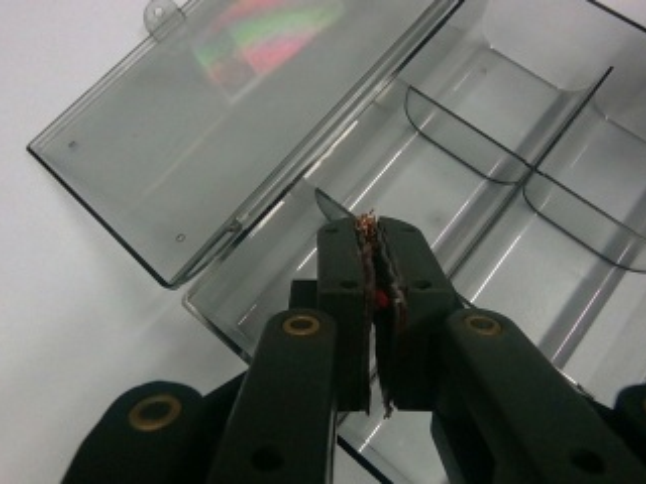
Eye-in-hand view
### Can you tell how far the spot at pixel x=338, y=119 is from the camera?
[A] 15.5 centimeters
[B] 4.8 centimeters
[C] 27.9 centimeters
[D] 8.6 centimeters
[A] 15.5 centimeters

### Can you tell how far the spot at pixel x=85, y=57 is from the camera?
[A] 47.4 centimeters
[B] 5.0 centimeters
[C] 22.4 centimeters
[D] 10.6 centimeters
[C] 22.4 centimeters

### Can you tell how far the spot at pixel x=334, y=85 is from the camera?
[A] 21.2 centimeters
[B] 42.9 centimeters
[A] 21.2 centimeters

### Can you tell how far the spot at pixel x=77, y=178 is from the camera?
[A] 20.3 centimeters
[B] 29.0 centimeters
[A] 20.3 centimeters

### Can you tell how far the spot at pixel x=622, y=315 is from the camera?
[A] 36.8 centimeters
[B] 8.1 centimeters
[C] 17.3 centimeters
[C] 17.3 centimeters

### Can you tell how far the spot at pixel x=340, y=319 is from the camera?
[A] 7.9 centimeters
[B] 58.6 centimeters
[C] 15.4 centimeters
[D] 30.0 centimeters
[A] 7.9 centimeters

